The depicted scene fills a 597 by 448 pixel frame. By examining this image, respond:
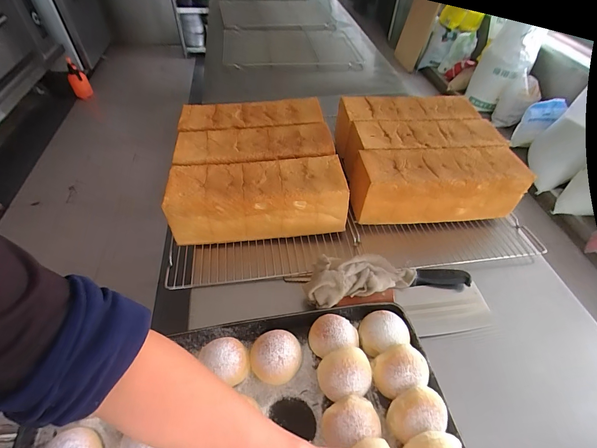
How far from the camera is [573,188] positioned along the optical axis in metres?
1.924

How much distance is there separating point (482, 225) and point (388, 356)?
463mm

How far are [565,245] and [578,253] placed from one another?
0.084 meters

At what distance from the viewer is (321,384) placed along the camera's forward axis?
1.560 ft

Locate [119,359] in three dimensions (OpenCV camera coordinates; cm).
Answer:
(-15.8, 12.0, 27.7)

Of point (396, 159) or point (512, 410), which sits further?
point (396, 159)

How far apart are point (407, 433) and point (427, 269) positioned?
31.1 cm

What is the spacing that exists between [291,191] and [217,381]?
0.377m

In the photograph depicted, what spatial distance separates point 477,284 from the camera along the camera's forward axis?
0.659 m

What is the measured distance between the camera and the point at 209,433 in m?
0.302

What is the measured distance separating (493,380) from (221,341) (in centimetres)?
48.6

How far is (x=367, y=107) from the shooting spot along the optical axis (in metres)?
0.853

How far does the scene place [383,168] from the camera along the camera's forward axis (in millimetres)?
670

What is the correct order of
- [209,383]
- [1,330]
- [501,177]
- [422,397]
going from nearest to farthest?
[1,330], [209,383], [422,397], [501,177]

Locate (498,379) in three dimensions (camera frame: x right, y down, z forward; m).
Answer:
(0.358, 0.279, 0.562)

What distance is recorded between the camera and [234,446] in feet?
1.015

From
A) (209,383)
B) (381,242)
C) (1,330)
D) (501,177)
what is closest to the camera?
(1,330)

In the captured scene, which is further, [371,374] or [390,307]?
[390,307]

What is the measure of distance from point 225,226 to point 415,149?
1.513 ft

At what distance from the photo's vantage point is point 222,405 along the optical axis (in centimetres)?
31.6

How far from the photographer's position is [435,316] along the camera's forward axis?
58.5cm

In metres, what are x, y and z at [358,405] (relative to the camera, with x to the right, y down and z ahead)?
(0.083, 0.251, 0.435)

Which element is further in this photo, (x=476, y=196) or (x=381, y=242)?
(x=381, y=242)
